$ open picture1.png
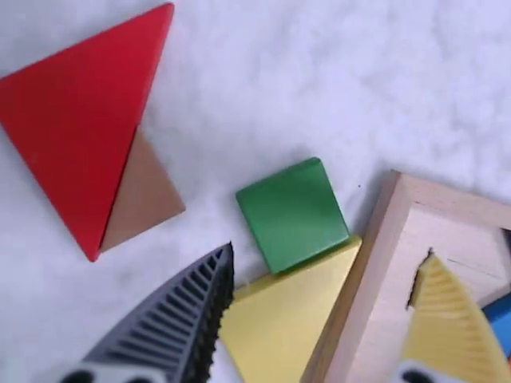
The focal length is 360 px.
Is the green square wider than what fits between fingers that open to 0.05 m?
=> nope
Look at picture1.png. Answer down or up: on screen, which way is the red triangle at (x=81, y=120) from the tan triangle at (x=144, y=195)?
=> up
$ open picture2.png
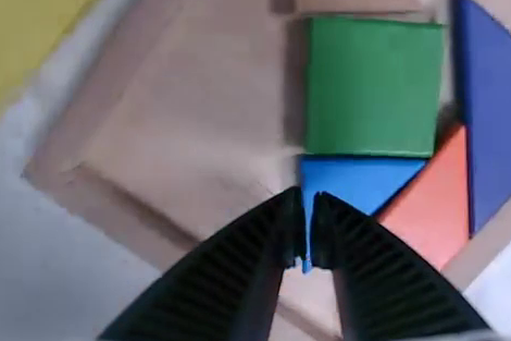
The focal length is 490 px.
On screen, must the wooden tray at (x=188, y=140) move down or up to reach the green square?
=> up
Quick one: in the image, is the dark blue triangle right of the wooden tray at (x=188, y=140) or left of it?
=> right
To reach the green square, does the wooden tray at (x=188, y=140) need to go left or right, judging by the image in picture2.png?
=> right
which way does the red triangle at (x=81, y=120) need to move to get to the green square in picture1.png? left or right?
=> right
